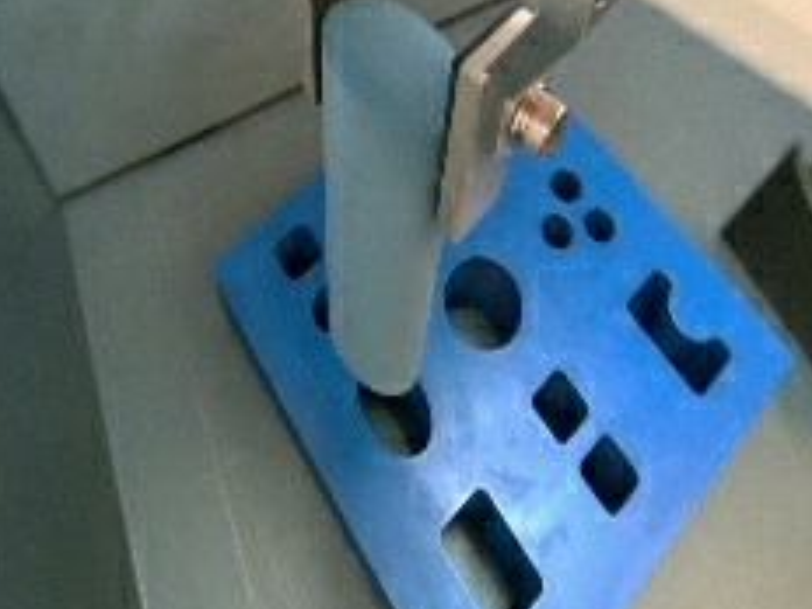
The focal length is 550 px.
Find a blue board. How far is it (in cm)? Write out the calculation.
Location: (547, 463)
Opposite edges: (331, 496), (720, 274)
Apparent size = √((720 − 331)² + (496 − 274)²) = 448 px
Physical size ≈ 23.8 cm
Depth = focal length × physical size ÷ apparent size = 550 × 23.8 ÷ 448 = 29.2 cm
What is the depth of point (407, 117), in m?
0.124
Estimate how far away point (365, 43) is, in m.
0.132
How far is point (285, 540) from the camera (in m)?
0.301
